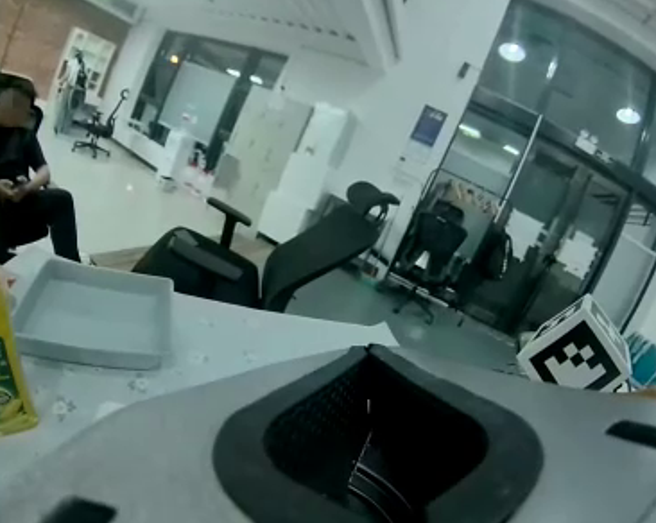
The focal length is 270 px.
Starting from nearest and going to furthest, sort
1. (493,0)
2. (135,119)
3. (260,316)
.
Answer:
(260,316) < (493,0) < (135,119)

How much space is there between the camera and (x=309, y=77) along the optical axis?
3.025 m

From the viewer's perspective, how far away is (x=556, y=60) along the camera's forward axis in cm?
221.0

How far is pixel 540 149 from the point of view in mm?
2541

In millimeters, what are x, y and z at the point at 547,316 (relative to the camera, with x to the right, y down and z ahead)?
(2804, 820, 2903)

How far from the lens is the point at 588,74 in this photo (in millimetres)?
2099

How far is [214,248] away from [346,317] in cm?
126.3

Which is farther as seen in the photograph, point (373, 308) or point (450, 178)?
point (450, 178)

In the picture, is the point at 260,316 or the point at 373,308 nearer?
the point at 260,316

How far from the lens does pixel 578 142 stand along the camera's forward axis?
2.321 m

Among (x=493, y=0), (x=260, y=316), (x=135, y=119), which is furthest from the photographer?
(x=135, y=119)

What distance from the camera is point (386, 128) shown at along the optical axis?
2.864 meters

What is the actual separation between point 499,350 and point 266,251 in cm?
276.9

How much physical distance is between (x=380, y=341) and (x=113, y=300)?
18.94 inches

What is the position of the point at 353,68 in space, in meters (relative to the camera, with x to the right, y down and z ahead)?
(0.279, -2.382, 2.831)

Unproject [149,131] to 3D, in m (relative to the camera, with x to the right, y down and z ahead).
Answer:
(-3.350, -2.245, 4.225)

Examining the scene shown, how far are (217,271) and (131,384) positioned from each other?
1.802 feet

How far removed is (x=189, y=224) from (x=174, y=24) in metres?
4.222

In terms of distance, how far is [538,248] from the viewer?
2797 millimetres

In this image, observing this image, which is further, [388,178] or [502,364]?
[388,178]

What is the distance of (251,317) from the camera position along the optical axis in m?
0.478

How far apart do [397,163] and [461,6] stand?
233.1 centimetres

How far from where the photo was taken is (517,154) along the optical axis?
8.645 feet
